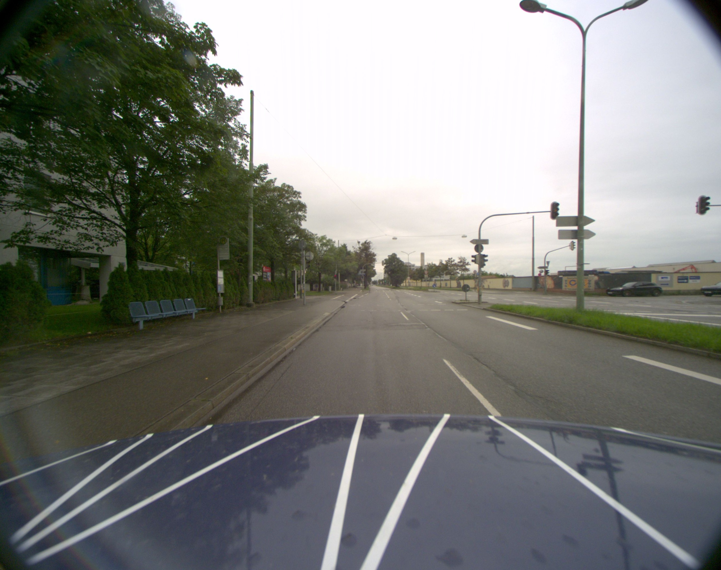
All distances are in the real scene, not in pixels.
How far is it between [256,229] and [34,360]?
12.7 meters

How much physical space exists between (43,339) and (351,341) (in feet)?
23.4

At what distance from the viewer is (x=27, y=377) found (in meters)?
4.20

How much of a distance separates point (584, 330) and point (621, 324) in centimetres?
79

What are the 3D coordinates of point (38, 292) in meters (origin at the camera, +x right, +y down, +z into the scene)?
(-6.97, 0.09, 5.45)

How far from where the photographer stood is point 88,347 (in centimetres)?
587

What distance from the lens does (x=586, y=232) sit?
8496 mm

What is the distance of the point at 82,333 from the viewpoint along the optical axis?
6.47 metres

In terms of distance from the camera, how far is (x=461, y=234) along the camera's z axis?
38.4 meters

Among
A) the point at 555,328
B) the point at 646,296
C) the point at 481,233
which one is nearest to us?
the point at 555,328

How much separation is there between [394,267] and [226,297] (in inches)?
2709

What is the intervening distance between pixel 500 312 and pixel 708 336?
654 centimetres

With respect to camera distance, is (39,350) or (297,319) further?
(297,319)

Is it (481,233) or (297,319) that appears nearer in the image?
(297,319)

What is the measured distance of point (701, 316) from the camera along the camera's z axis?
10.8 metres

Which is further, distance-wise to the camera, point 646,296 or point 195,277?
point 646,296

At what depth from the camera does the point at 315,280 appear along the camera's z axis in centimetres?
5529

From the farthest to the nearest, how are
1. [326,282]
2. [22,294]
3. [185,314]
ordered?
[326,282]
[185,314]
[22,294]

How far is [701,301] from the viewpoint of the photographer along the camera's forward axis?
749 inches

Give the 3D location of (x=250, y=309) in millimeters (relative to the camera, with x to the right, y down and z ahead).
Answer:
(-6303, 1205, 14272)

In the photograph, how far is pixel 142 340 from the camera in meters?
6.79

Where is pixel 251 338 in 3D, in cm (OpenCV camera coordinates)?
(-324, 147, 742)

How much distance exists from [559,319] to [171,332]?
40.2 feet
